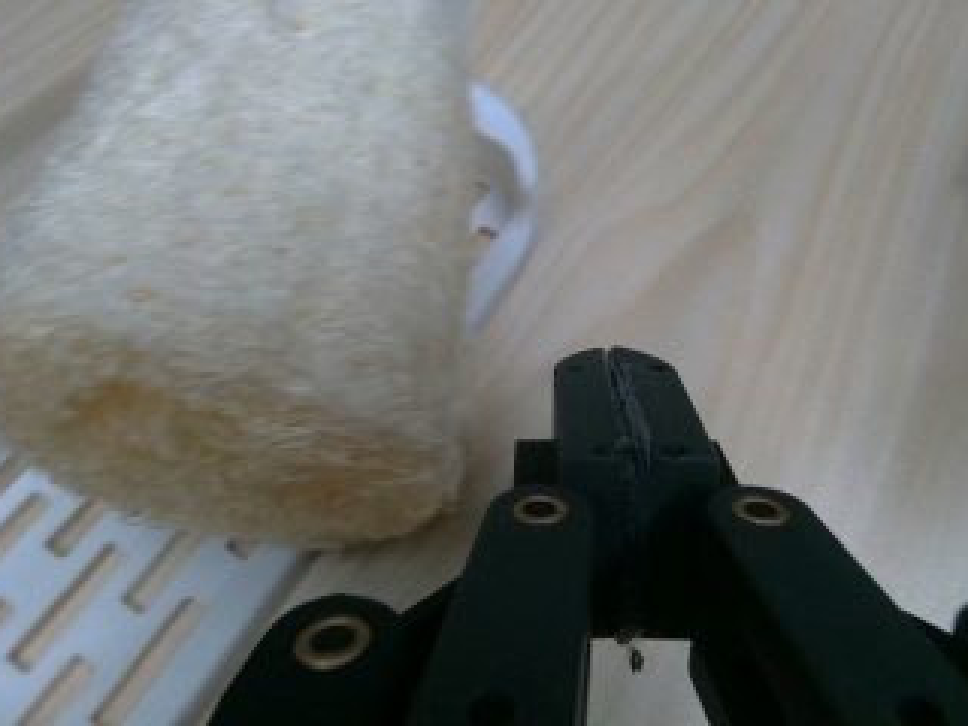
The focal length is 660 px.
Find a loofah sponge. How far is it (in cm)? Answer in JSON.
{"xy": [234, 255], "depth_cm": 7.4}
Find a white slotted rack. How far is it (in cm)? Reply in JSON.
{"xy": [4, 606], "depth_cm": 11.1}
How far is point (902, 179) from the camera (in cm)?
17.5
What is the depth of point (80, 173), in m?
0.08
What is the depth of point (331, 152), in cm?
8.7
